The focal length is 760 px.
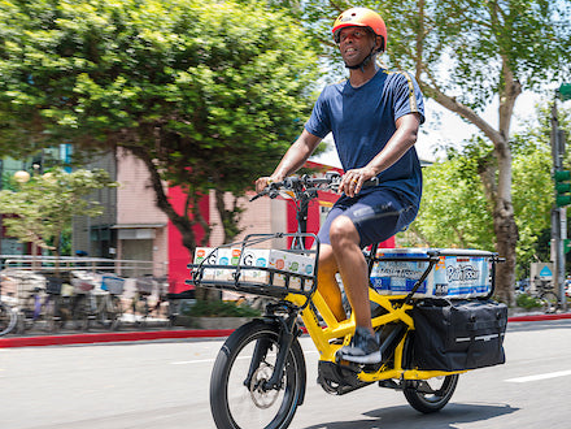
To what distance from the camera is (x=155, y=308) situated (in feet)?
51.1

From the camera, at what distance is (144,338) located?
1351 cm

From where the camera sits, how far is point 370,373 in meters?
4.34

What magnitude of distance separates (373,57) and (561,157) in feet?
60.8

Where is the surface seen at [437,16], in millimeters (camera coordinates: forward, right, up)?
(19529, 3883, 5041)

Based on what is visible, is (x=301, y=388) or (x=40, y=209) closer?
(x=301, y=388)

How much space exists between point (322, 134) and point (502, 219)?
1846cm

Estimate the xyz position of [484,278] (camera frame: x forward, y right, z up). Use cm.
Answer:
(531, 138, -45)

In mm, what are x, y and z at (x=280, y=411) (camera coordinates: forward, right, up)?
(4185, -25, -1082)

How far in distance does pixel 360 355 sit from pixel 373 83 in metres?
1.56

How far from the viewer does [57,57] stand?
12.7 meters

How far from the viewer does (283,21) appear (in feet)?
49.8

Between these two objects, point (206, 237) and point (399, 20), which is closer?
point (206, 237)

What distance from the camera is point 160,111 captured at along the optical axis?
13319 millimetres

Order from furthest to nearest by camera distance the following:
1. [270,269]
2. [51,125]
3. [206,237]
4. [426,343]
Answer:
[206,237]
[51,125]
[426,343]
[270,269]

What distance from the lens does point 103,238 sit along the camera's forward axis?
33135mm

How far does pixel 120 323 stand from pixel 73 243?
2036 cm

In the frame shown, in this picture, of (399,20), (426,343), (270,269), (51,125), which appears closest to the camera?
(270,269)

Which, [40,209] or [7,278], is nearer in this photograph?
[7,278]

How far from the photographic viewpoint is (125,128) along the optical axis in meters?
13.6

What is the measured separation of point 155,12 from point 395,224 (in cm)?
1018

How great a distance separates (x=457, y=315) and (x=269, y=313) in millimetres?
1290

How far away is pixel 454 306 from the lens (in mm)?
4845
